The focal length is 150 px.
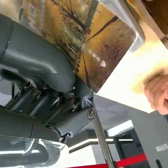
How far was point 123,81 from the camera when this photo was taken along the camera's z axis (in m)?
0.316

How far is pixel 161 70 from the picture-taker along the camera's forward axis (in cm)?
31.9

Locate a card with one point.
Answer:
(88, 42)

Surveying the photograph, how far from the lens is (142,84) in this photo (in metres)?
0.350

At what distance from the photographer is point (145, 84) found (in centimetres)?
35.0

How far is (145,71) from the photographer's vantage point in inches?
11.99
